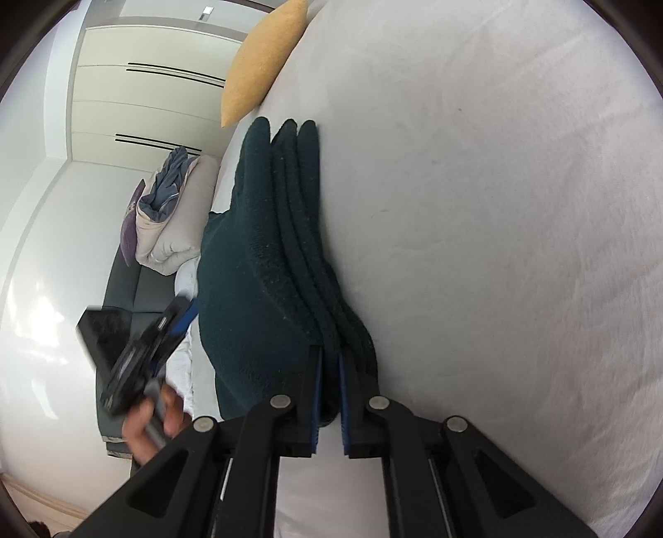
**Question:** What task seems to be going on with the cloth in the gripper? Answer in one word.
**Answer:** Folding

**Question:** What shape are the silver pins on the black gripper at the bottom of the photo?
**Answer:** Round

**Question:** Depth check: which is nearer the camera, the point at (x=417, y=434) or the dark sofa at (x=124, y=298)?
**Answer:** The point at (x=417, y=434)

**Question:** Can you measure the point at (x=299, y=244) to the dark sofa at (x=124, y=298)?
**Answer:** About 192.9 cm

**Question:** Which is nearer to us in this shot, the point at (x=308, y=315) or the point at (x=178, y=267)?
**Answer:** The point at (x=308, y=315)

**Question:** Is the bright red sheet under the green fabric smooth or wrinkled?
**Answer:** The sheet under the green fabric is white, not red, and it has slight wrinkles.

**Question:** So how far is the point at (x=178, y=267) from the point at (x=211, y=133)?
**Answer:** About 140.8 cm

